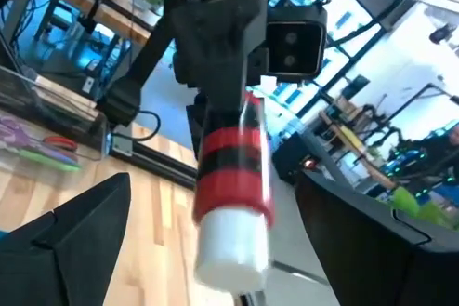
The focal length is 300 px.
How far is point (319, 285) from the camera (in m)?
2.537
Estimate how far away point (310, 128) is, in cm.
409.6
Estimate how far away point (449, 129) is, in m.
3.315
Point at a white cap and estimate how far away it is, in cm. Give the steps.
Location: (233, 254)
Edge pixels: (198, 246), (267, 253)
Apparent size = √((267 - 198)² + (253 - 246)²) = 69 px
Actual size ≈ 2.4 cm
Depth = focal length · actual size / apparent size = 300 · 2.4 / 69 = 10.4 cm
